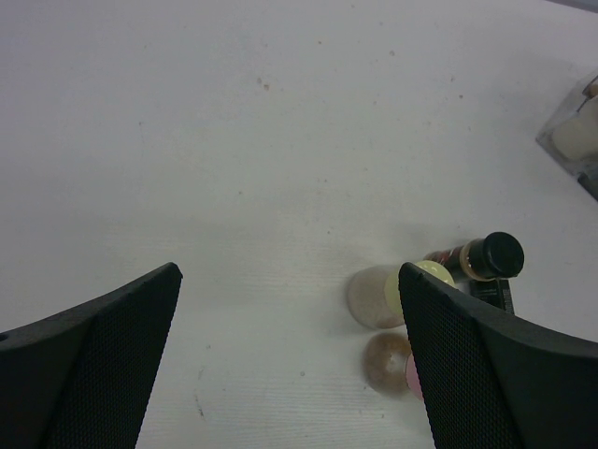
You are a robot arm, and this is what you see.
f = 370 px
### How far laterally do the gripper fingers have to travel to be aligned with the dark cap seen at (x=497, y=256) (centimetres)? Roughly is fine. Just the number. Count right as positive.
17

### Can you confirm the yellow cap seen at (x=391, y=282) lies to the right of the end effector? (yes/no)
Yes.

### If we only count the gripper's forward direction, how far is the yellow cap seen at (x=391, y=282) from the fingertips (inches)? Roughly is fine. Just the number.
3

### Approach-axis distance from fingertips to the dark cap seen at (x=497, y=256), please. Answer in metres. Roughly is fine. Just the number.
0.11

